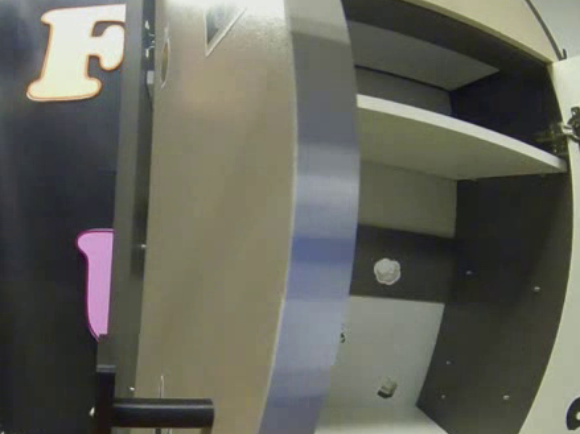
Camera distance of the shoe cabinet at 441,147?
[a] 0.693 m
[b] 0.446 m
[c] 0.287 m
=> [b]
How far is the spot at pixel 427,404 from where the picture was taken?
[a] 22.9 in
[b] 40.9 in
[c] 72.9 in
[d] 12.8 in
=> [a]
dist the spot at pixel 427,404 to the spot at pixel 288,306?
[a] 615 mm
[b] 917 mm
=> [a]
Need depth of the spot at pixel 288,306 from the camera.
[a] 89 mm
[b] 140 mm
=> [a]
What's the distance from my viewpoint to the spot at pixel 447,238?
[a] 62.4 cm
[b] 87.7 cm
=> [a]
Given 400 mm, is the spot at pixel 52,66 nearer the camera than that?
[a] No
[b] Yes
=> [a]
